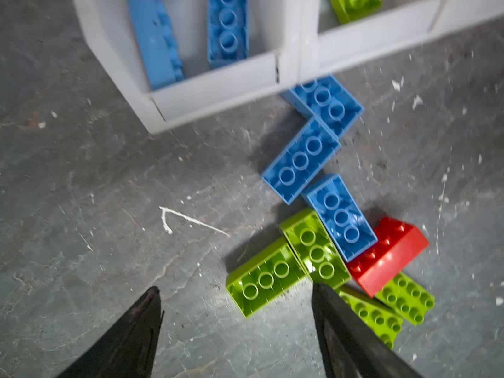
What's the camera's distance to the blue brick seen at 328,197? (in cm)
18 centimetres
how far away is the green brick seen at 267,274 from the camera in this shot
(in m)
0.18 metres
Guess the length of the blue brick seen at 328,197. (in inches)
3 inches
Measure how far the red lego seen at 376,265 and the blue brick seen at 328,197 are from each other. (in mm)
63 millimetres
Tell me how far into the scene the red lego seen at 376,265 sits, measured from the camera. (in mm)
171 millimetres
